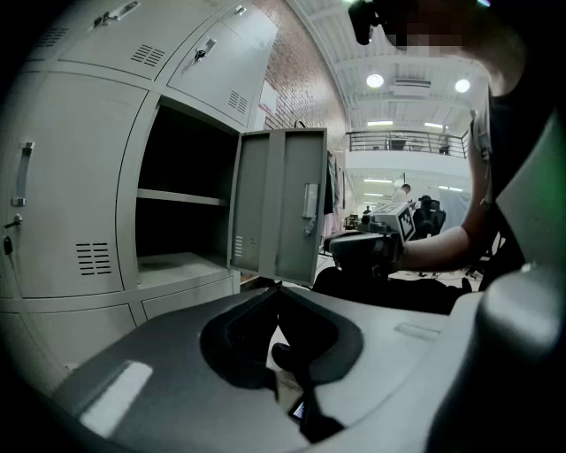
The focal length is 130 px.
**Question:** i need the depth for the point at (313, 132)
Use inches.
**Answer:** 12.4 in.

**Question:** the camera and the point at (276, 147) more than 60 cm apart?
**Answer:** No.

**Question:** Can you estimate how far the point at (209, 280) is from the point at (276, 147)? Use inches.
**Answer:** Straight line: 16.3 in.

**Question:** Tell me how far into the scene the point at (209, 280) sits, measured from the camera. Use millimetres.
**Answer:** 321 mm.

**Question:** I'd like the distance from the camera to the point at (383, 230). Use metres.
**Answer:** The depth is 0.206 m.

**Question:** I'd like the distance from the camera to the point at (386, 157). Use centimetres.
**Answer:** Approximately 339.6 cm.

